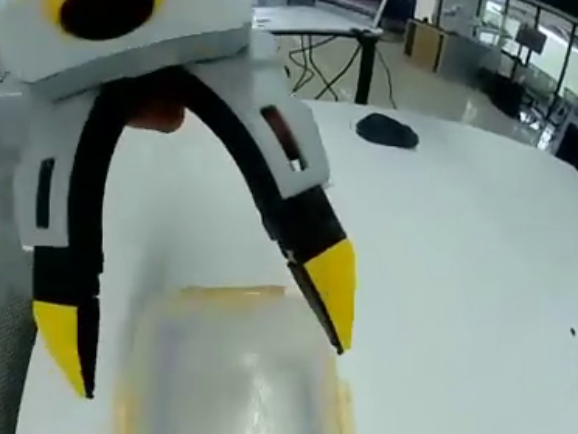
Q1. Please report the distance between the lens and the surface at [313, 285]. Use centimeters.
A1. 12.3 centimeters

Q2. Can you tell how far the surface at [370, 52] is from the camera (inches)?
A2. 30.5 inches

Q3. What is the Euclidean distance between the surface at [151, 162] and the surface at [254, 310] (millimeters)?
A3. 271 millimeters

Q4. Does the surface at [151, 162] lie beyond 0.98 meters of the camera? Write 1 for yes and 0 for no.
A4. 0

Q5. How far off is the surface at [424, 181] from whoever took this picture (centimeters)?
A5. 43.8 centimeters

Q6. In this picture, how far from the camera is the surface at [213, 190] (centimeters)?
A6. 37.4 centimeters

